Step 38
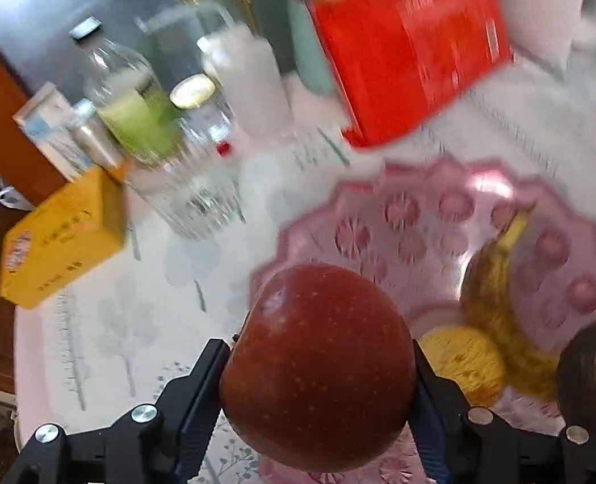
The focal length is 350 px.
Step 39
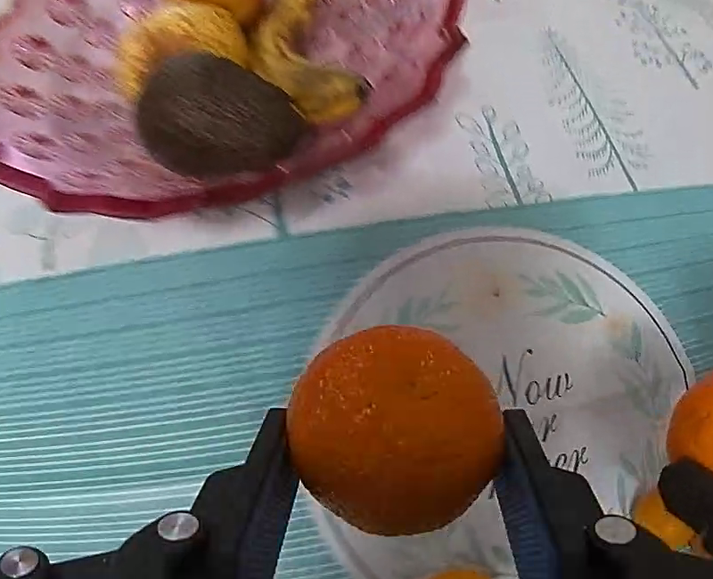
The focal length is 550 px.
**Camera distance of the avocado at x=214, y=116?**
213 mm

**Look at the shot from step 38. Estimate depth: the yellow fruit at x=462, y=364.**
171 mm

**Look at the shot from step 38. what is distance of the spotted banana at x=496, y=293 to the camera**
212 mm

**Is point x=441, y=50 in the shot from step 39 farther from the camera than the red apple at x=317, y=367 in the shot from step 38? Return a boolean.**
True

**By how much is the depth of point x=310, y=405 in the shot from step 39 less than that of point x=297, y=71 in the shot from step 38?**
342 mm

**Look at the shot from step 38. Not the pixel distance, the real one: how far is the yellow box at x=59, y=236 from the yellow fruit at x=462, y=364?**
391 mm

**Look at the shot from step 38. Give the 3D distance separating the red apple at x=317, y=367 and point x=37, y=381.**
387 mm

